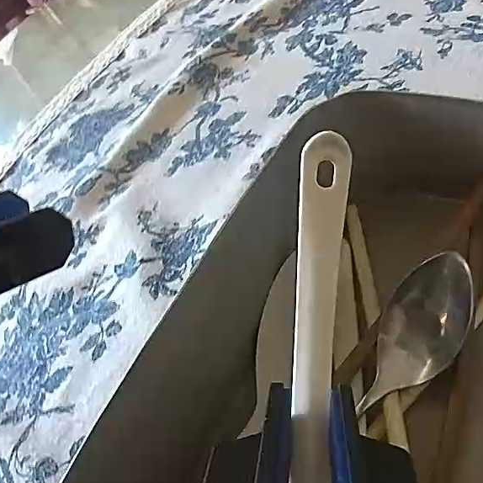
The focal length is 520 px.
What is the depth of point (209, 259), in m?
0.158
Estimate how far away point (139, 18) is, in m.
0.442
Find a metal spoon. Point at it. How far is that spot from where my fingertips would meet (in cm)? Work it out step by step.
Where the fingertips would meet: at (313, 417), depth ≈ 12.9 cm
Metal spoon: at (427, 320), depth ≈ 15.4 cm
Forward = object depth − fingertip depth = 15.4 − 12.9 = 2.5 cm
Right of the fingertips ≈ 3.5 cm
Down from the fingertips ≈ -2.3 cm
Straight-line distance = √(forward² + right² + down²) = √(2.5² + 3.5² + (-2.3)²) = 4.9 cm
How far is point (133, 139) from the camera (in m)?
0.303
